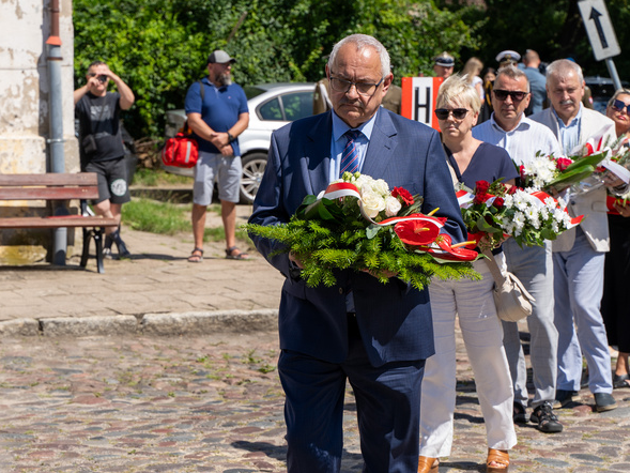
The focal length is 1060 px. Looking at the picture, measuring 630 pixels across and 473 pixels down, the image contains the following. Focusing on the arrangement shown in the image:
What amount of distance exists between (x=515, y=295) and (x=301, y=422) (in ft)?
6.76

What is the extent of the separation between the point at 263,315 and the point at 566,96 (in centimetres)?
338

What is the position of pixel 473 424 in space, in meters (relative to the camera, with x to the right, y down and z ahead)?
(0.99, 1.18, 6.66)

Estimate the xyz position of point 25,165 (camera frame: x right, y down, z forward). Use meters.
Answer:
(-3.11, -0.76, 11.26)

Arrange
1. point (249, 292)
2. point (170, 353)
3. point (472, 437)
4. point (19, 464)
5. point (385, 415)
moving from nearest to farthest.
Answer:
1. point (385, 415)
2. point (19, 464)
3. point (472, 437)
4. point (170, 353)
5. point (249, 292)

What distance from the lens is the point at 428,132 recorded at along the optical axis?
410 centimetres

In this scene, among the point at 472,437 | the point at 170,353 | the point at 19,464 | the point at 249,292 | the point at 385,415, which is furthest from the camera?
the point at 249,292

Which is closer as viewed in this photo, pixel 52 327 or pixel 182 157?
pixel 52 327

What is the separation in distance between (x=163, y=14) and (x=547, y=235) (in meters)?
17.2

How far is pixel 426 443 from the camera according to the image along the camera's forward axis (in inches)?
215

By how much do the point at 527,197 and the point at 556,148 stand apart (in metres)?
1.10

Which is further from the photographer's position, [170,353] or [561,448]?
[170,353]

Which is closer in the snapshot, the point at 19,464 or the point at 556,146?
the point at 19,464

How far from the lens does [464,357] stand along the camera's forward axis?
28.0ft

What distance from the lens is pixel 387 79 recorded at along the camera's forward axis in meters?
4.05

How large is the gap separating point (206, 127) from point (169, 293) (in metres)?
2.46

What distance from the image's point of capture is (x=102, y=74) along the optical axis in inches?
455

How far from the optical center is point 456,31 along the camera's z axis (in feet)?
86.7

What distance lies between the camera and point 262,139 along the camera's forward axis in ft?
56.8

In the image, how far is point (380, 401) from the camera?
390 cm

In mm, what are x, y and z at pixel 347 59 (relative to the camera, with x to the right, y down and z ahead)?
(119, -658, 3950)

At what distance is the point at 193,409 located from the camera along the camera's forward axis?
665 centimetres

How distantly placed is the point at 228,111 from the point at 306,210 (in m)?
8.06
